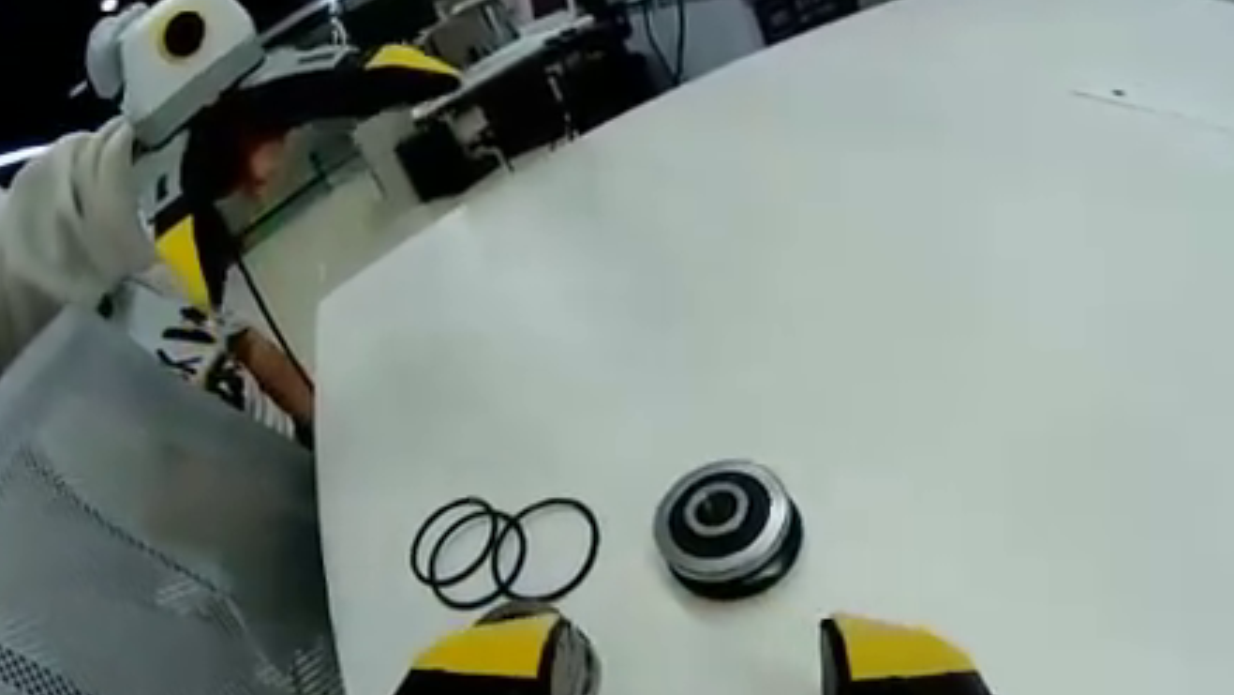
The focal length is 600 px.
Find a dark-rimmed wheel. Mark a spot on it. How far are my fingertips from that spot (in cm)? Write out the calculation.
Where the fingertips would meet: at (694, 611), depth ≈ 12.5 cm
Dark-rimmed wheel: at (729, 524), depth ≈ 16.3 cm
Ahead = object depth - fingertip depth = 16.3 - 12.5 = 3.8 cm
Right of the fingertips ≈ 1.1 cm
Down from the fingertips ≈ -0.9 cm
Total distance = √(ahead² + right² + down²) = √(3.8² + 1.1² + (-0.9)²) = 4.1 cm
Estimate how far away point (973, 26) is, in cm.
56.2
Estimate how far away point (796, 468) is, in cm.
19.5
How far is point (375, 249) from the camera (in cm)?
325.4
